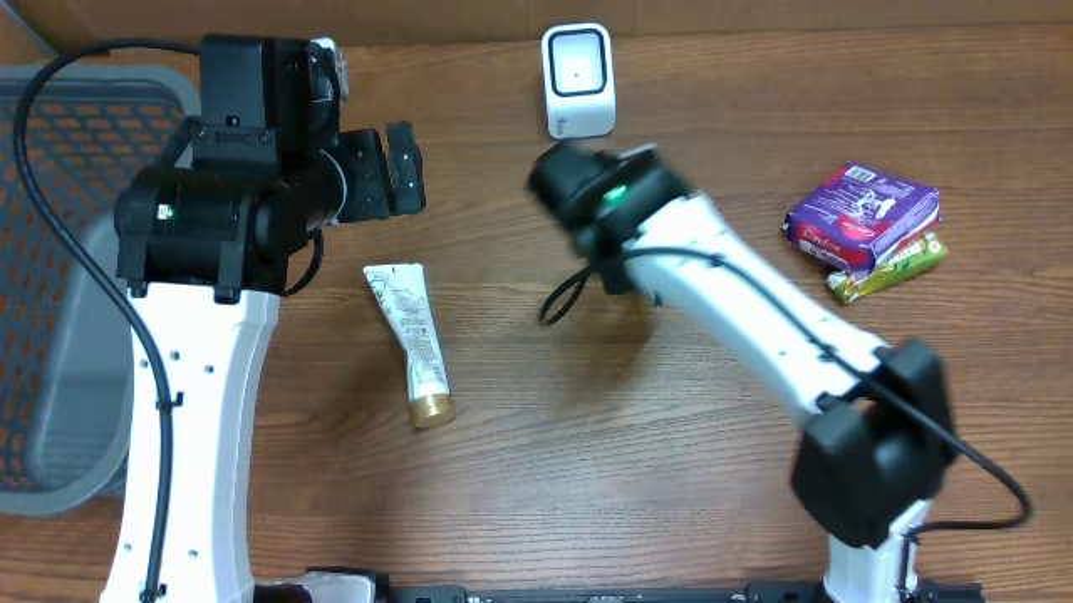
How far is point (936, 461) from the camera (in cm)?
48.2
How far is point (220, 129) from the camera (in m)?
0.434
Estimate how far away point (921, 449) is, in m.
0.481
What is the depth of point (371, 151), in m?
0.554
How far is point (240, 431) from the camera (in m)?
0.411
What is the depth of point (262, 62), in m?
0.424
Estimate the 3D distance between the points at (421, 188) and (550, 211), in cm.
13.1
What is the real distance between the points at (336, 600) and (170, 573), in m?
0.253
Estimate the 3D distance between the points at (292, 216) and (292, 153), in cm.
9.5
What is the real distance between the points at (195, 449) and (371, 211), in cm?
23.6
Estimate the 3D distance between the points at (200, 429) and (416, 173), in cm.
26.2
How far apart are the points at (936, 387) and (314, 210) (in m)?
0.394
